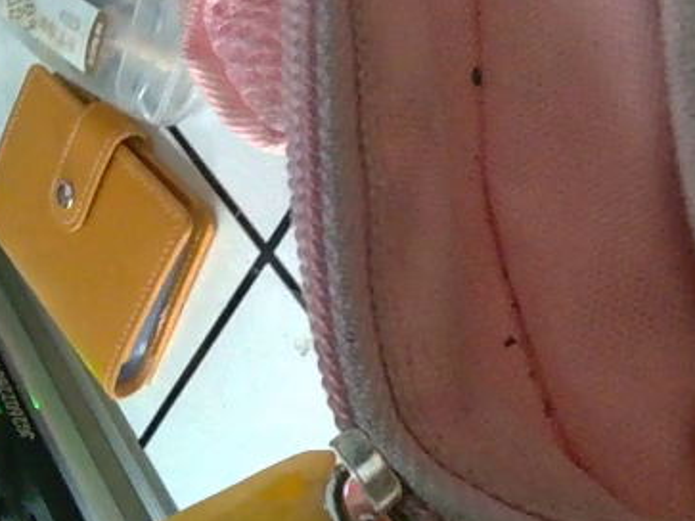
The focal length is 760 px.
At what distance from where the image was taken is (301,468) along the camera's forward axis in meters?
0.088

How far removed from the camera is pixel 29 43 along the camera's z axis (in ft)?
0.896

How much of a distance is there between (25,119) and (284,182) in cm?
11.8

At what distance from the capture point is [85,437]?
31.3cm

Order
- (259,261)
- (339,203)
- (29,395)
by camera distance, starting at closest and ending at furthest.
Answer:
1. (339,203)
2. (259,261)
3. (29,395)

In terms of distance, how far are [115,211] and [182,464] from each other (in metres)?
0.089

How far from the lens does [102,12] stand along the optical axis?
239 millimetres

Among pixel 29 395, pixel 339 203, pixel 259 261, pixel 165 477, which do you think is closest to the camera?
pixel 339 203

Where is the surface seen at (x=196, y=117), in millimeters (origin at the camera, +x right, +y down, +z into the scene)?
(-49, -46, 242)

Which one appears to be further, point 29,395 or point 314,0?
point 29,395

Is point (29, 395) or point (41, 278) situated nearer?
point (41, 278)

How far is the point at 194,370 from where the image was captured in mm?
254

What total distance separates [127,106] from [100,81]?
1.4cm

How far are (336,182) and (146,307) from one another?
17.2 centimetres

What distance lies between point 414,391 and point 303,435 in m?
0.149

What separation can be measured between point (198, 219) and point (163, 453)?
0.087 metres

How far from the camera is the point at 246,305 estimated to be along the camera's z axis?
0.236m

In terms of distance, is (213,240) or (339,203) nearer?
(339,203)

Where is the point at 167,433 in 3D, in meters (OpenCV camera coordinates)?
(-0.063, 0.060, 0.267)

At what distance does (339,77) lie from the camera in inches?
3.31

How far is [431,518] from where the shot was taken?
7.4 cm

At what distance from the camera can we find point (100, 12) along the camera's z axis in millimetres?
239

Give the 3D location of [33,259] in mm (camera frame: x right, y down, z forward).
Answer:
(-116, 0, 278)
